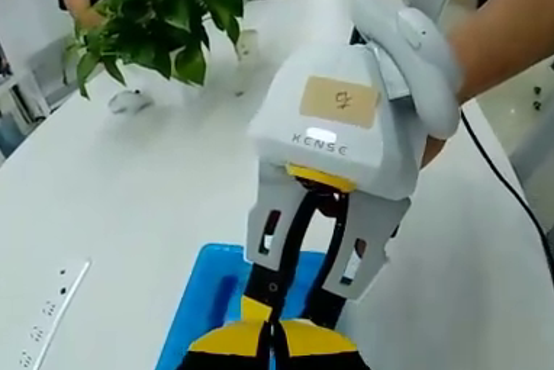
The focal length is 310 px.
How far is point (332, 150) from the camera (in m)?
0.098
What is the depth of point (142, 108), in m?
0.663
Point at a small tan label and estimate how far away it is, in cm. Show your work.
Position in the image: (337, 100)
Edge pixels: (304, 93), (375, 108)
Size in pixels = sqrt((375 - 304)^2 + (108 - 93)^2) = 73 px
True size: about 2.5 cm
Depth = focal length * true size / size in pixels = 310 * 2.5 / 73 = 10.6 cm
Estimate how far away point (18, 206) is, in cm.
47.5
